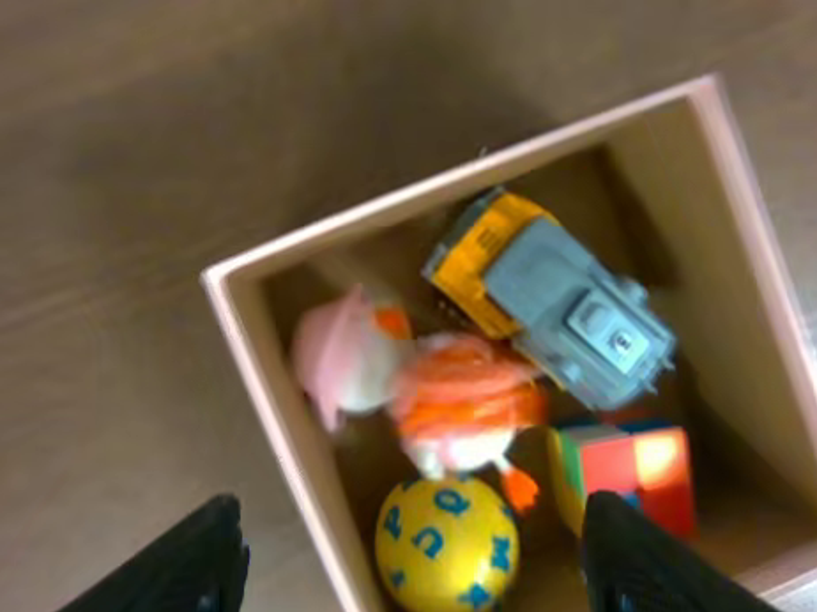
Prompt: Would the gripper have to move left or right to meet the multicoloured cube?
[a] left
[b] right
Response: b

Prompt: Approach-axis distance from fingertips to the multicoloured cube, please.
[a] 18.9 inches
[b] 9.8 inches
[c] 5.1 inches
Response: c

